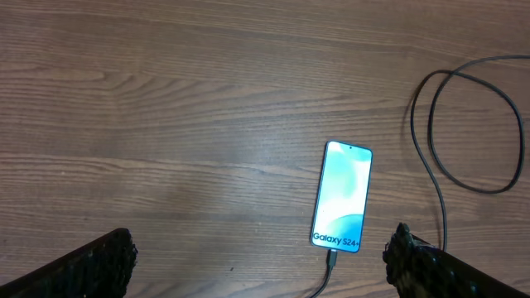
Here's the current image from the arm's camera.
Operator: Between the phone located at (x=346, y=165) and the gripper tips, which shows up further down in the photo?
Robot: In the photo, the gripper tips appear further down.
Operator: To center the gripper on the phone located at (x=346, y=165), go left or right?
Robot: The phone lies to the gripper's right.
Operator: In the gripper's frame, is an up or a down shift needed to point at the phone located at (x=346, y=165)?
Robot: In gripper coordinates, the vertical direction toward the phone located at (x=346, y=165) is down.
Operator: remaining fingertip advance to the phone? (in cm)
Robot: In the pointing direction, the distance still to close between the jaws and the phone is 28.6 cm.
